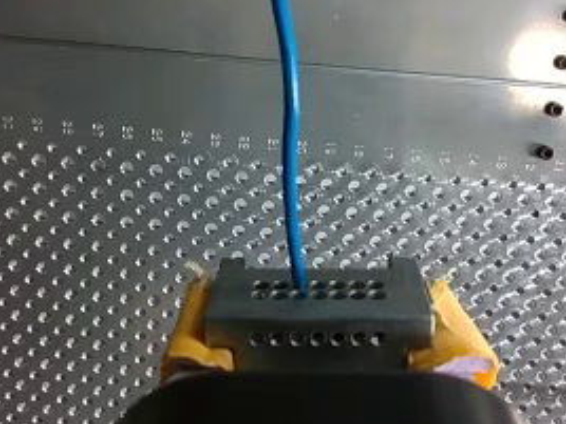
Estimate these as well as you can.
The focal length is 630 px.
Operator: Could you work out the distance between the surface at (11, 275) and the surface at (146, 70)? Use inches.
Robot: 7.2
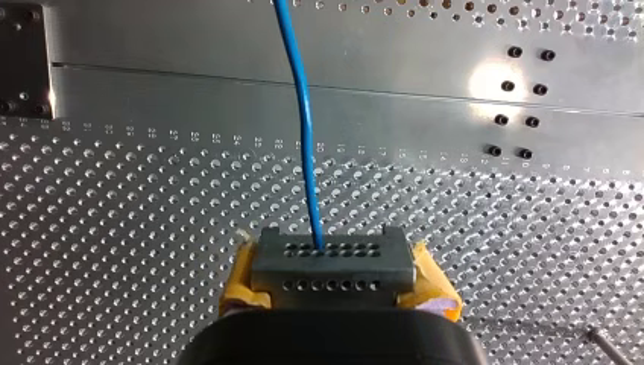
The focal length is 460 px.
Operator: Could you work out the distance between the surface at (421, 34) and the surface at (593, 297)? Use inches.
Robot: 13.1
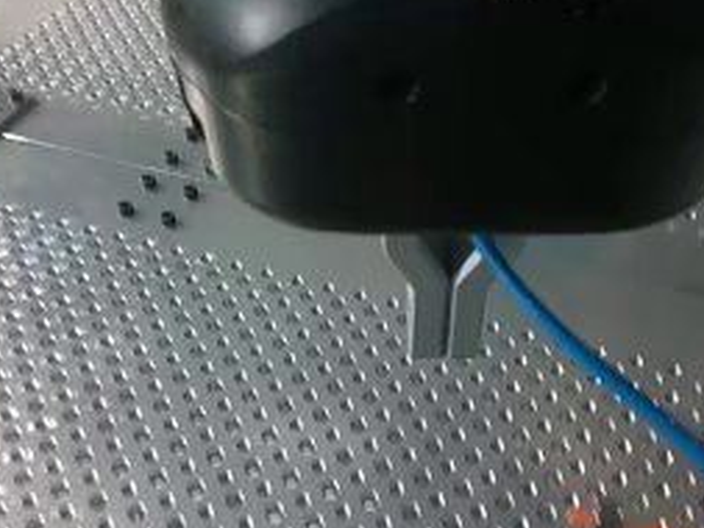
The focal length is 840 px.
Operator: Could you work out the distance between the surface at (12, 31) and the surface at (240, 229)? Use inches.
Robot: 13.1
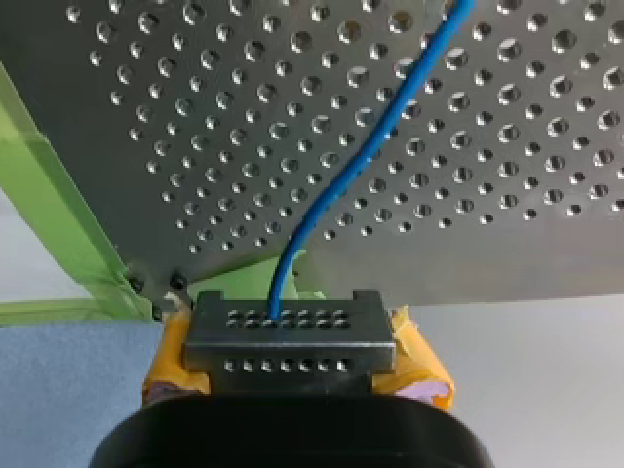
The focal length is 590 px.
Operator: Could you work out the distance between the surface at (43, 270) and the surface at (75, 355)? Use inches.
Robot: 4.1
